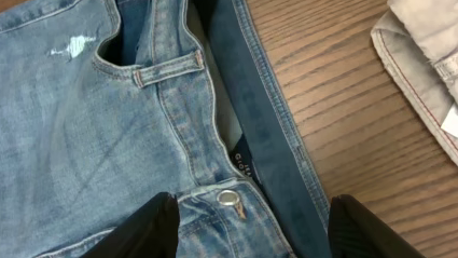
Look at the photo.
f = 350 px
<question>Is the jeans at (69,92) sitting left or right of the fingertips?</question>
<answer>The jeans at (69,92)? left.</answer>
<question>how far forward along the approach axis is the jeans at (69,92) relative to the finger tips
Measure in cm.</question>
<answer>Roughly 18.9 centimeters.</answer>
